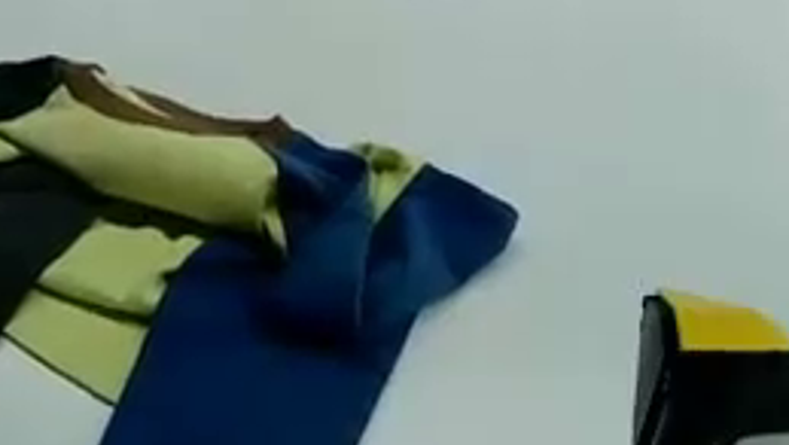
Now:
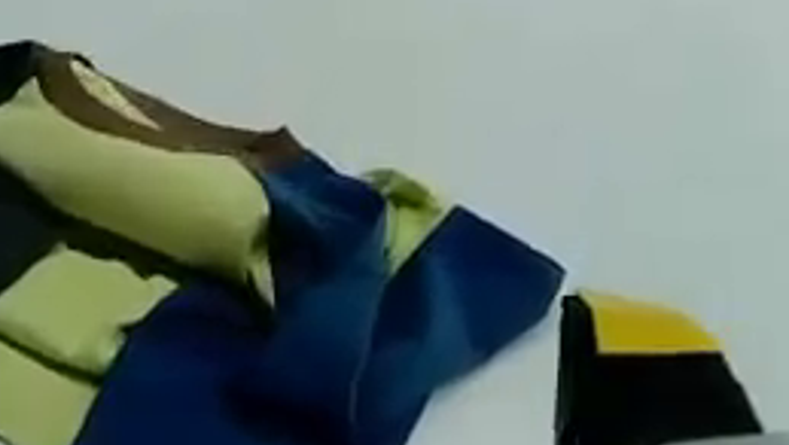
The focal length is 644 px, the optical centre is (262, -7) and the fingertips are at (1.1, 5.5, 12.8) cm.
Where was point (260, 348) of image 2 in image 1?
[277, 283]
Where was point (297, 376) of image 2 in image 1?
[310, 300]
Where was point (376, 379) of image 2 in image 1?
[373, 296]
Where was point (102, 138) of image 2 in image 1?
[132, 128]
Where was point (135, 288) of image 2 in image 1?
[167, 247]
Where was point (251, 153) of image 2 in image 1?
[254, 135]
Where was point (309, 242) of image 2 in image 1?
[309, 197]
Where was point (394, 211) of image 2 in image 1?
[375, 173]
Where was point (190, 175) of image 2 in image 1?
[210, 151]
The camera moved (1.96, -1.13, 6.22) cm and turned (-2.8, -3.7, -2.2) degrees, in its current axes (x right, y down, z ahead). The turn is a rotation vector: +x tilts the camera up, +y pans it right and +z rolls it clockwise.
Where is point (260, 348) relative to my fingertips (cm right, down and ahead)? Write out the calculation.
Same point in image 1: (277, 283)
Lens distortion: too large to triangulate
Estimated depth ~ 19.5 cm
Right of the camera ~ -0.1 cm
Down from the camera ~ 12.1 cm
Offset = (right, down, depth) - fingertips = (-0.1, 12.1, 19.5) - (1.1, 5.5, 12.8) = (-1.2, 6.6, 6.7) cm
Between the fingers? no
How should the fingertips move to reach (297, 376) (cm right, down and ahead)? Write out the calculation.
Same point in image 1: (310, 300)
Lens distortion: too large to triangulate
Estimated depth ~ 17.9 cm
Right of the camera ~ 1.1 cm
Down from the camera ~ 12.2 cm
Offset = (right, down, depth) - fingertips = (1.1, 12.2, 17.9) - (1.1, 5.5, 12.8) = (0.0, 6.7, 5.1) cm
Between the fingers? no
